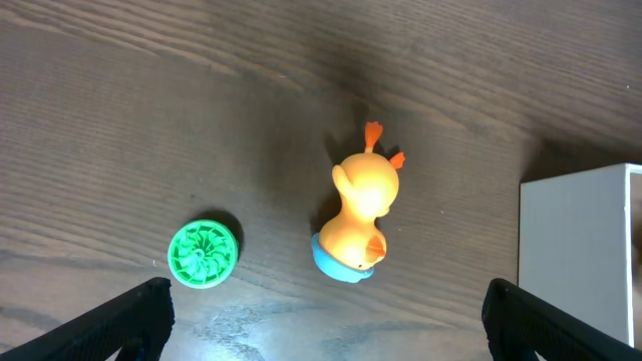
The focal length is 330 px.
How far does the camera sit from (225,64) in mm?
298

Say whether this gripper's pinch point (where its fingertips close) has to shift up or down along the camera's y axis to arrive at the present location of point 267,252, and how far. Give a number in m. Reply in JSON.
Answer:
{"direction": "down", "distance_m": 0.027}

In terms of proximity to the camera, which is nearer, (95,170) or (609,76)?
(95,170)

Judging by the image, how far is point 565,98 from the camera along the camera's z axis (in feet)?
1.08

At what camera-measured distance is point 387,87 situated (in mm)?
311

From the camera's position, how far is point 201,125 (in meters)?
0.29

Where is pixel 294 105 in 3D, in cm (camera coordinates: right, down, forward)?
(-2.7, -6.9, 29.9)

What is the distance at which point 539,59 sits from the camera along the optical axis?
333 mm

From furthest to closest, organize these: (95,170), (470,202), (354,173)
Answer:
(470,202), (95,170), (354,173)

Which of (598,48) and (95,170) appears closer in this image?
(95,170)

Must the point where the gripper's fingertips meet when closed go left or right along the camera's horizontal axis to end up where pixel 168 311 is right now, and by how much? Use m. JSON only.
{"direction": "left", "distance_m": 0.044}

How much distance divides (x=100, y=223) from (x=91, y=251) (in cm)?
2.3

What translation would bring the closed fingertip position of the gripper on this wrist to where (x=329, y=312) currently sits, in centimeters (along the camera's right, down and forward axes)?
(0.6, 7.7, 18.0)

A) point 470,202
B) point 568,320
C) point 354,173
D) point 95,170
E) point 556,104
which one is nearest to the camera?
point 568,320

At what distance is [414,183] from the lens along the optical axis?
0.30m

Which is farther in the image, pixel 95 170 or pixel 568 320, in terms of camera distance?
pixel 95 170

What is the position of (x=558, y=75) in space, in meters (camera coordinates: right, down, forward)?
(0.242, -0.109, 0.333)

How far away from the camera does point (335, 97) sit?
0.30 meters

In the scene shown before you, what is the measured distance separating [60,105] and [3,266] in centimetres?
13.6

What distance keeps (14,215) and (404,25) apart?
38.3cm

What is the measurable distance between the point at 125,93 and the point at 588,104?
449 millimetres

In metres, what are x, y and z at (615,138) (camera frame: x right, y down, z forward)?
(0.298, -0.044, 0.330)

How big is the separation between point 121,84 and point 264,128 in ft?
0.43

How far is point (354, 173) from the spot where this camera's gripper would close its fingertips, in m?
0.16

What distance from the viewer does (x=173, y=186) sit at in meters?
0.28

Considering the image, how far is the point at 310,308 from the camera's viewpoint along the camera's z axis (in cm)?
27.4

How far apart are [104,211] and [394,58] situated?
0.29 meters
